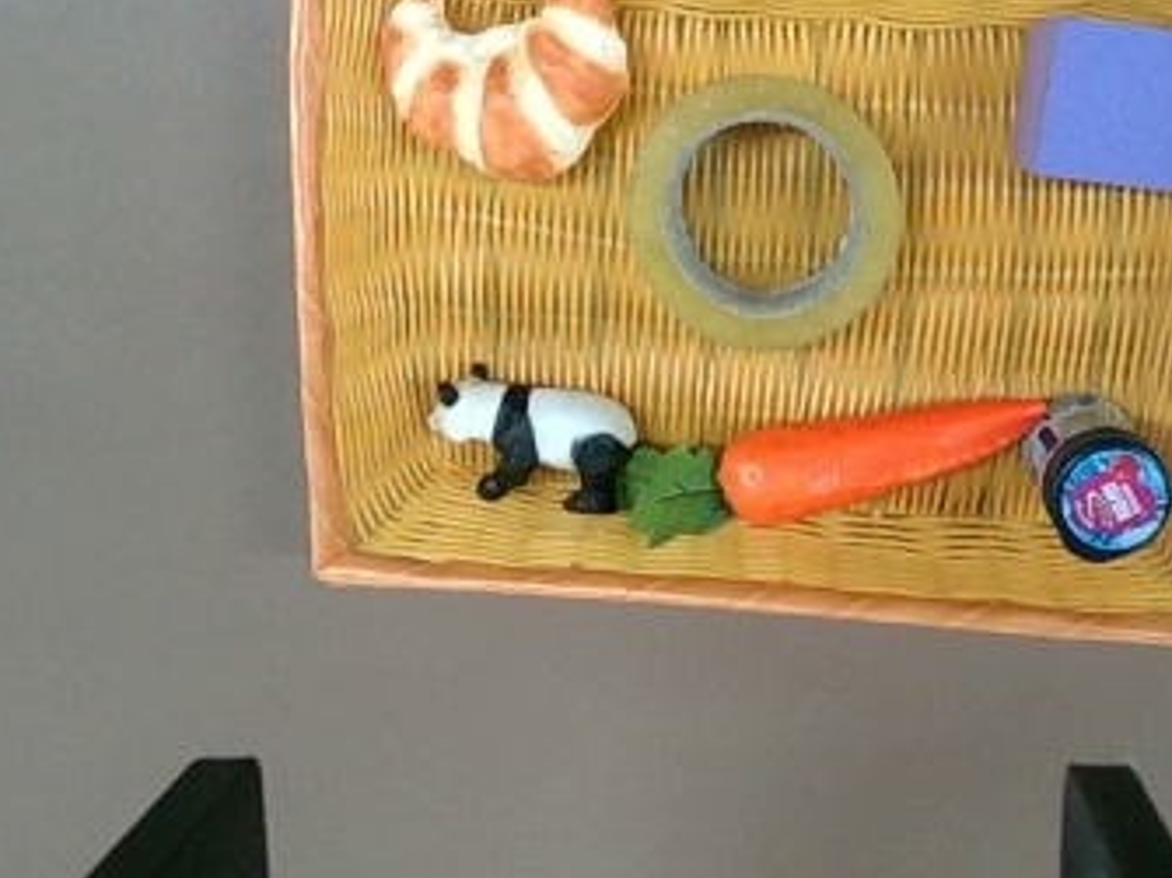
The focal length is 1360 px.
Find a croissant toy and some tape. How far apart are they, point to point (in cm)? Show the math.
Croissant toy: pixel (516, 92), depth ~ 54.5 cm
Tape: pixel (795, 316), depth ~ 57.5 cm
Difference across the image ~ 14.4 cm
Depth difference = 57.5 - 54.5 = 3.0 cm
Straight-line distance = sqrt(difference across the image**2 + depth difference**2) = sqrt(14.4**2 + 3.0**2) = 14.7 cm
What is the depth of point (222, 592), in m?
0.636
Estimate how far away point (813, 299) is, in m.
0.576
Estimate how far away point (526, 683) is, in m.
0.637
